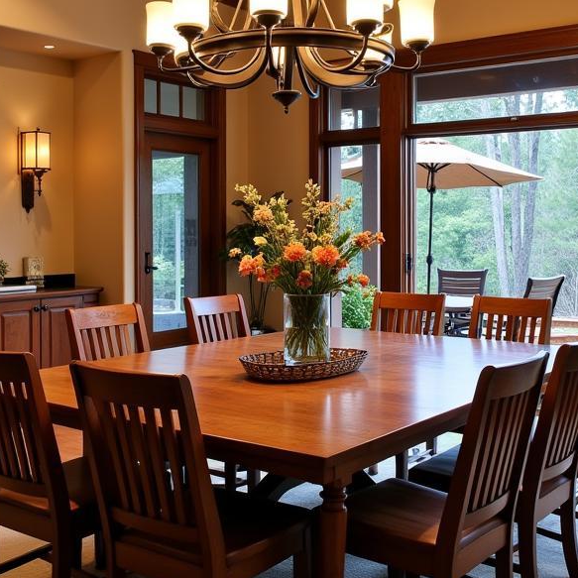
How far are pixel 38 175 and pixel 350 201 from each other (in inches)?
133

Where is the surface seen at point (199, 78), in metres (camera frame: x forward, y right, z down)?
(3.36, -0.37, -0.87)

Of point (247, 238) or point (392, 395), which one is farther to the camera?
point (247, 238)

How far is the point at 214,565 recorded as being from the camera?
210 cm

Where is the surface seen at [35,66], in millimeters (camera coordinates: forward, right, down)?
(5751, -1807, -1579)

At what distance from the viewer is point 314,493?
3964 mm

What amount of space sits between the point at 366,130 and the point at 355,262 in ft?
3.52

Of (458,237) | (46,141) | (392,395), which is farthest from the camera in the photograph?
(458,237)

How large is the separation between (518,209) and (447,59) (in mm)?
2766

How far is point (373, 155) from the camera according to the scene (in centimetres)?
634

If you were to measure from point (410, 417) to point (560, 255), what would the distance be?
6029mm

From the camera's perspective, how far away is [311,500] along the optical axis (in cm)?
386

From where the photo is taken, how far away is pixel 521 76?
218 inches

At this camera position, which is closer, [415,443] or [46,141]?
[415,443]

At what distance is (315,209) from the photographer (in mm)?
3001

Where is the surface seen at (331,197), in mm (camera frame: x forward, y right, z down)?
(6440, 334, -719)

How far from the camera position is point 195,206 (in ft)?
21.7

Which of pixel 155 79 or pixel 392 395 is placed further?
pixel 155 79

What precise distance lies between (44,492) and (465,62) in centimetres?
433

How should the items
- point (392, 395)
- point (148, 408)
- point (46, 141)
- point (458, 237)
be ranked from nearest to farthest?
point (148, 408) → point (392, 395) → point (46, 141) → point (458, 237)

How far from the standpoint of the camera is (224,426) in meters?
2.29

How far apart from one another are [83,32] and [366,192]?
2437mm

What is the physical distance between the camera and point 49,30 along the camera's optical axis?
205 inches
